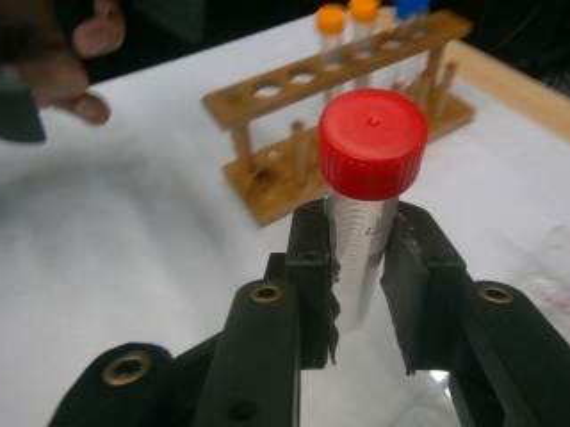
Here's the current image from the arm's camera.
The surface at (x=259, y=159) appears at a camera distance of 33.5 centimeters.
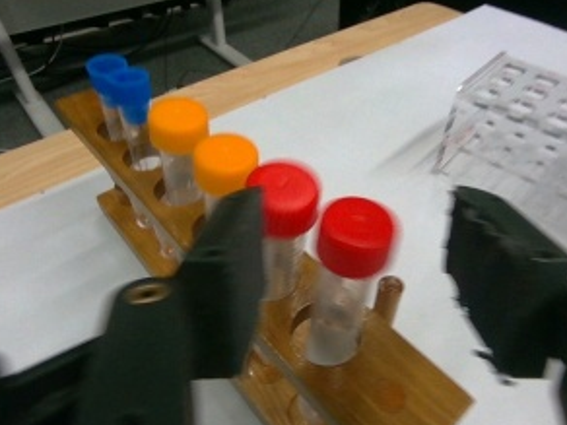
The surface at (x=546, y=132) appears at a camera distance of 24.6 centimeters.
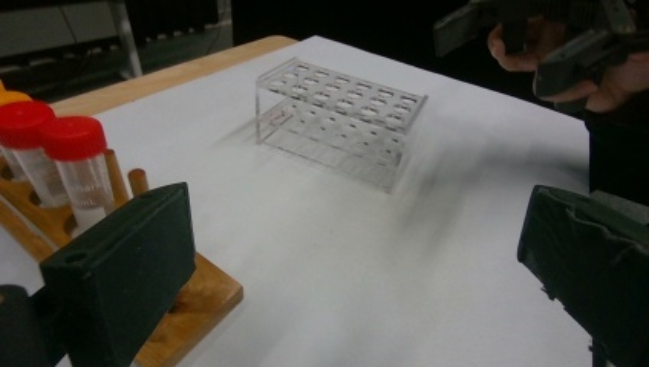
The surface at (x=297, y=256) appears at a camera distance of 25.6 centimeters.
